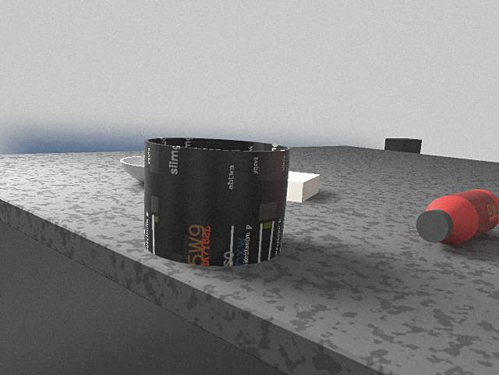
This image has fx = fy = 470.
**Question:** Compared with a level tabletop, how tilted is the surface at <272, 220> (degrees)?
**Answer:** 88

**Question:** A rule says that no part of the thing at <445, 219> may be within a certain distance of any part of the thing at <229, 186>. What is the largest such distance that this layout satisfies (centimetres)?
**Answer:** 13

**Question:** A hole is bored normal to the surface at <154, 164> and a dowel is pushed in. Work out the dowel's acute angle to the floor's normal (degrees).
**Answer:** 90

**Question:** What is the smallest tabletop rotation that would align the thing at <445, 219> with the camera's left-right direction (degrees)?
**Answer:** 47

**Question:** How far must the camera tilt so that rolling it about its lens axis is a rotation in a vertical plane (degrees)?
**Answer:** 9

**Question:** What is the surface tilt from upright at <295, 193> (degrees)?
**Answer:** 0

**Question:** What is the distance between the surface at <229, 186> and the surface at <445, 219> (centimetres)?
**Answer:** 21

